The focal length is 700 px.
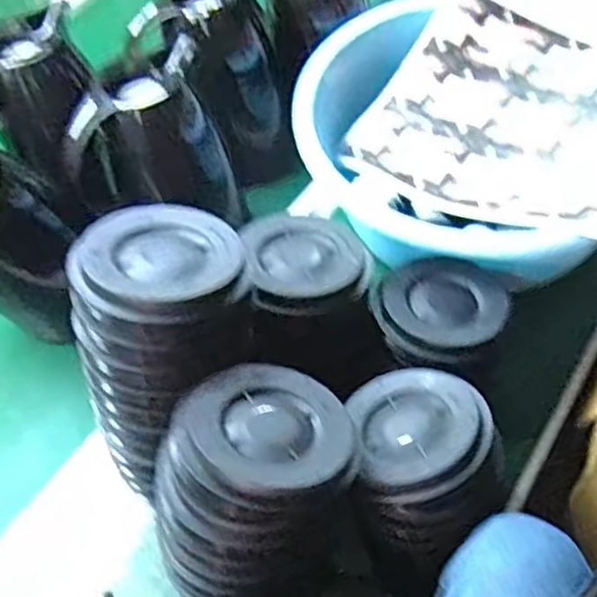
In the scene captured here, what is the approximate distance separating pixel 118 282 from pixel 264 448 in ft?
0.492

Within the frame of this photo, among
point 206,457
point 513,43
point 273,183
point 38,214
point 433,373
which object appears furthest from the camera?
point 273,183

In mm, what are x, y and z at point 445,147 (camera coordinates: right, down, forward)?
(156, -158, 747)

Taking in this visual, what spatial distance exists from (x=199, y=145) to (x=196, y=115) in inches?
1.13

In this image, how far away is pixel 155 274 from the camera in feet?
1.674

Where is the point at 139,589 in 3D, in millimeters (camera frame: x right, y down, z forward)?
(-134, 247, 587)

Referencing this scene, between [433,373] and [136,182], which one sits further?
[136,182]

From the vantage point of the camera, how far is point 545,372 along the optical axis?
65.3cm

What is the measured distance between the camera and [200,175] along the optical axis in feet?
2.369

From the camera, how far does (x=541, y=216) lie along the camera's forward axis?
2.034 ft

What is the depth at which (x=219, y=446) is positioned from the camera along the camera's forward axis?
0.443 m

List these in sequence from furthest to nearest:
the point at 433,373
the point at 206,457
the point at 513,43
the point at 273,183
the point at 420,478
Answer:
the point at 273,183, the point at 513,43, the point at 433,373, the point at 420,478, the point at 206,457

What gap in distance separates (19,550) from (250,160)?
482mm

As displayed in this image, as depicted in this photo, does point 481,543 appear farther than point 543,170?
No

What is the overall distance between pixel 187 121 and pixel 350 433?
37.1cm

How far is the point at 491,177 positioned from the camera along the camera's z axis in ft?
2.294

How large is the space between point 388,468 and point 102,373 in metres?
0.220

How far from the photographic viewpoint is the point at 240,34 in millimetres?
777

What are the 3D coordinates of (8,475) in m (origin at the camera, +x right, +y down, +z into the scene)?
(-0.274, 0.172, 0.694)

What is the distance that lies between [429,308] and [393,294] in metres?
0.034

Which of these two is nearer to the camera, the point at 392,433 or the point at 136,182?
the point at 392,433

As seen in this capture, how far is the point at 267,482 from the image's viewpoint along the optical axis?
431 mm

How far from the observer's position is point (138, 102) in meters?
0.676
